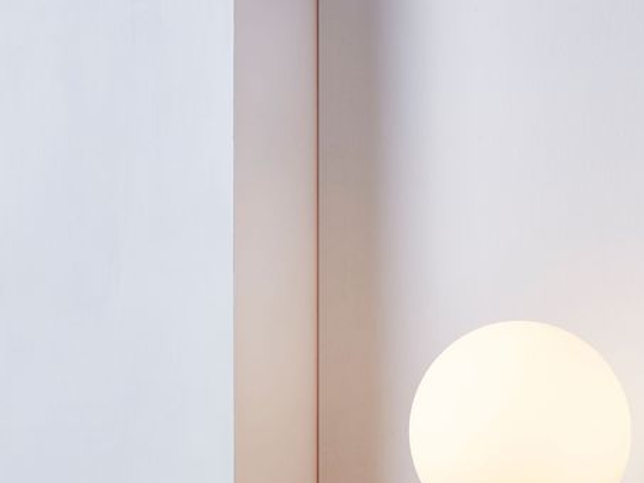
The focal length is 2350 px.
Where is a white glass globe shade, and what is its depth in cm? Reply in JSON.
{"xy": [519, 429], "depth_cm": 157.5}
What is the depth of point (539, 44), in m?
1.803
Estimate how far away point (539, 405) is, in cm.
157.7
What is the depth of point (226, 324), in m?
1.767
